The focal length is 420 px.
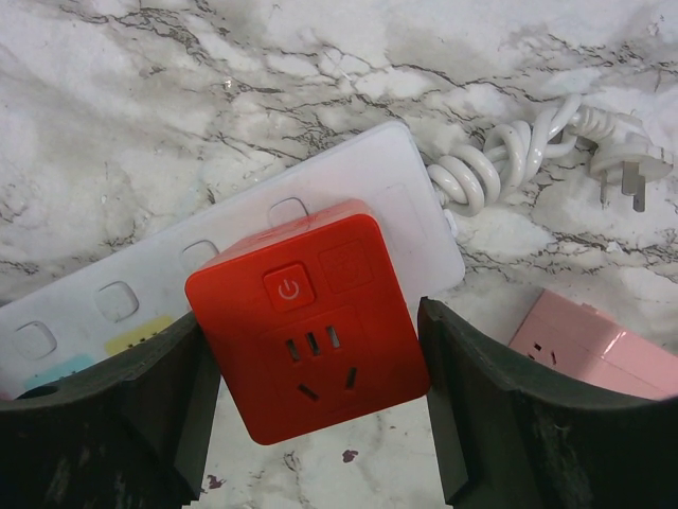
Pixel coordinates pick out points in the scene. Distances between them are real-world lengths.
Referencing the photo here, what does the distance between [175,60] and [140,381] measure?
0.165m

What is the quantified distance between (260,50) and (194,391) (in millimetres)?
158

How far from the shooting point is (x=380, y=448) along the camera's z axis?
239 mm

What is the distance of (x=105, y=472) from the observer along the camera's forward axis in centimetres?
7.2

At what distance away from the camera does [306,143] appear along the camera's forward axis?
0.204 metres

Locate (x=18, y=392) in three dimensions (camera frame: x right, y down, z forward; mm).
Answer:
(-147, 62, 187)

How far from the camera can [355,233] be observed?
11.8cm

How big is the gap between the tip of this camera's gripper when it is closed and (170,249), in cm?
7.8

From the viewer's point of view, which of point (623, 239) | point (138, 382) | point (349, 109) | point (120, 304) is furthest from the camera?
point (623, 239)

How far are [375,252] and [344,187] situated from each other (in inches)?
2.43

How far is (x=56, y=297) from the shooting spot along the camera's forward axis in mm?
180

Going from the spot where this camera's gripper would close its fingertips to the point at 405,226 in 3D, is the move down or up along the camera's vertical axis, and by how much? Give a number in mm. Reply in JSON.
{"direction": "up", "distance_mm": 33}

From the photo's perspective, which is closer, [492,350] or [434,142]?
[492,350]

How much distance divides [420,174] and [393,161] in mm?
12

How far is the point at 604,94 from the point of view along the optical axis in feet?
0.684

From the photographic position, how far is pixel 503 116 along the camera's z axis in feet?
0.681

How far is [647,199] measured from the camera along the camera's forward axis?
220 millimetres

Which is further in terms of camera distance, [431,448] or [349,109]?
[431,448]

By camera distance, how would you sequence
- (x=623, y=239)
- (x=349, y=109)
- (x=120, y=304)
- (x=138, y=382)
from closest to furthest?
(x=138, y=382), (x=120, y=304), (x=349, y=109), (x=623, y=239)

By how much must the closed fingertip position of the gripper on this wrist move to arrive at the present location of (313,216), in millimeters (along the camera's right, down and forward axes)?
(-5, -35, 11)

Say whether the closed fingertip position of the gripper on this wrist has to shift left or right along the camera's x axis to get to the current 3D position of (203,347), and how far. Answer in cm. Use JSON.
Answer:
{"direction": "left", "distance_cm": 3.4}

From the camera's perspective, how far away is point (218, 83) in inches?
7.73

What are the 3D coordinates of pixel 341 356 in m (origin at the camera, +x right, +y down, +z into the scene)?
(0.000, 0.029, 0.123)

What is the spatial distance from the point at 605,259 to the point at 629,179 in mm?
46

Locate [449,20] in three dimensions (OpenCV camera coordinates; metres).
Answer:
(0.051, -0.113, 0.197)

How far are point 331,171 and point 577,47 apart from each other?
0.467ft

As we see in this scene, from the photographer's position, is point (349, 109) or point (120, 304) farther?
point (349, 109)
